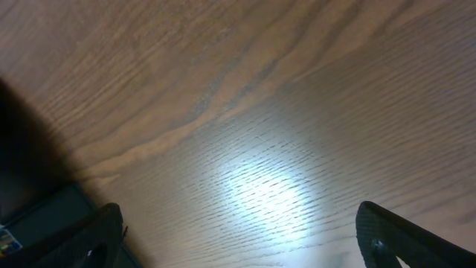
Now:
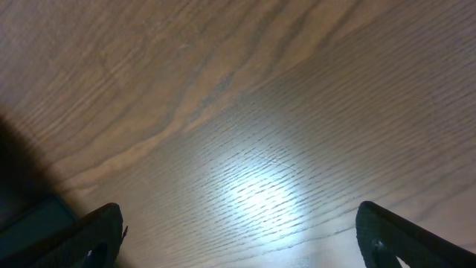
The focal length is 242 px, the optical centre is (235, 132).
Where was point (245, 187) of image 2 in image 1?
[278, 182]
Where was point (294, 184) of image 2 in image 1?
[331, 181]
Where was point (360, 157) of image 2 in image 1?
[406, 154]
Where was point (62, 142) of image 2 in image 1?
[85, 128]
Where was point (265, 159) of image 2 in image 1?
[303, 153]
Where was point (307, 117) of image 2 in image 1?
[353, 110]
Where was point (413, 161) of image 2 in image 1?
[464, 160]
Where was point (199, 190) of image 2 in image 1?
[229, 183]
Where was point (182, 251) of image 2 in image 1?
[204, 245]
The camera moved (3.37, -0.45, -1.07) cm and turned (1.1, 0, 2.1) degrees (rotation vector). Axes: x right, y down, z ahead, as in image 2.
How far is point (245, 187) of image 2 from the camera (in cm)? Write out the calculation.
In image 1: (278, 182)
Lens distortion: small
With the camera's turn undone = (278, 182) rotated by (-1.1, 0, -2.1) degrees = (280, 185)
Shift in x = 280 - 245 = 35 px
Pixels from centre = 280 - 235 = 45 px
Depth = (focal length × move right - pixels from centre × move ahead) / shift = (242 × 3.37 - 45 × (-1.07)) / 35 = (815.54 - (-48.15)) / 35 = 863.69 / 35 = 24.7 cm
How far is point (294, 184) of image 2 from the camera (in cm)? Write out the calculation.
In image 1: (331, 181)
Lens distortion: small
With the camera's turn undone = (331, 181) rotated by (-1.1, 0, -2.1) degrees = (333, 182)
Shift in x = 333 - 294 = 39 px
Pixels from centre = 333 - 235 = 98 px
Depth = (focal length × move right - pixels from centre × move ahead) / shift = (242 × 3.37 - 98 × (-1.07)) / 39 = (815.54 - (-104.86)) / 39 = 920.4 / 39 = 23.6 cm
